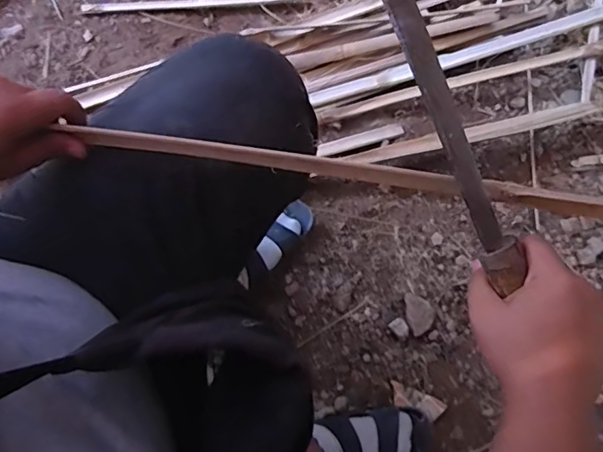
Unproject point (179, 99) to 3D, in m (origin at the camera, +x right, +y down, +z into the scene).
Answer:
(-0.102, -0.108, 0.432)

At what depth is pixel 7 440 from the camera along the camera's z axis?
0.280m

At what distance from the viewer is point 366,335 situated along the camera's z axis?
79.1 cm

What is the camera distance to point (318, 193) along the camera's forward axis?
86.3 cm

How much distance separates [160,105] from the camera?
43.1 centimetres

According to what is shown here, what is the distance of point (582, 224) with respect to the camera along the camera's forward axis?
0.819 m

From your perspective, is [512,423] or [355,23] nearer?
[512,423]

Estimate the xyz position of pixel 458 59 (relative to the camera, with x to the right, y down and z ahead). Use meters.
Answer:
(0.281, -0.299, 0.878)

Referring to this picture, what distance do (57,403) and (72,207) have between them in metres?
0.187

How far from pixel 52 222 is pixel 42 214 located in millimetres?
15

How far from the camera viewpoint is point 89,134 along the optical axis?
415 millimetres

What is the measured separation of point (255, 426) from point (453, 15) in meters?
0.804

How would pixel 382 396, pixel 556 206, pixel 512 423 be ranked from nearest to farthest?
pixel 512 423 → pixel 556 206 → pixel 382 396

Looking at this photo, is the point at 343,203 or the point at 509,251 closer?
the point at 509,251

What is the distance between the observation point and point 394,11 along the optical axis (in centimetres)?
33.5

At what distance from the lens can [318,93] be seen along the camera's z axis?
2.865 ft

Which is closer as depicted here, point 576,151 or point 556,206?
point 556,206

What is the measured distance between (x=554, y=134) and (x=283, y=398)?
0.746 metres

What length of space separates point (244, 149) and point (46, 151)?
0.163 metres

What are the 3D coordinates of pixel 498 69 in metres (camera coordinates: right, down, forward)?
(0.346, -0.275, 0.858)

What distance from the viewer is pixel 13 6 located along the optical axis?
3.086ft

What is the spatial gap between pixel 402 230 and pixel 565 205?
45.3 cm

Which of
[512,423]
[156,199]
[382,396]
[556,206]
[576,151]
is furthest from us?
[576,151]
